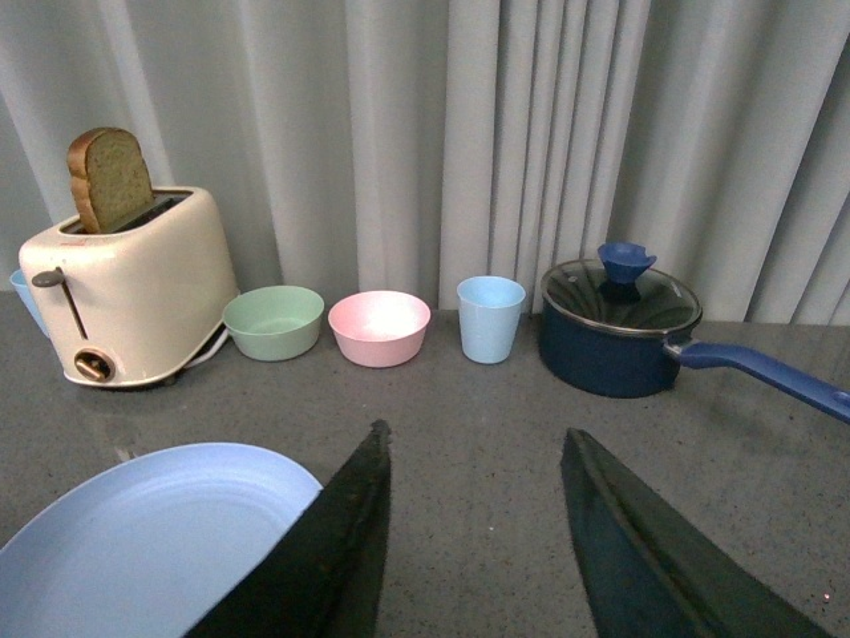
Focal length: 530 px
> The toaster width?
I'd put it at 21.7cm.
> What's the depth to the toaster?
About 49.8cm.
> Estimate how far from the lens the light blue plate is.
Estimated at 38.5cm.
